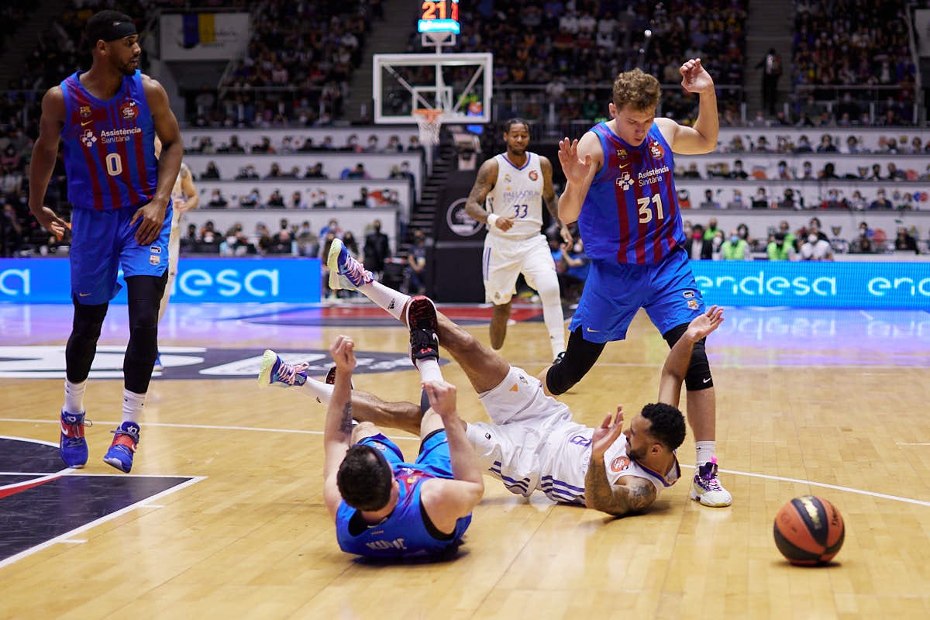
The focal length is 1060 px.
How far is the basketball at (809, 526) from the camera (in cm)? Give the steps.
Opposite edges: (772, 530), (845, 530)
Actual size ≈ 27.4 cm
Size in the image = 845 − 772 = 73 px
Distance = focal length × actual size ÷ size in the image = 1060 × 27.4 ÷ 73 = 397.9 cm
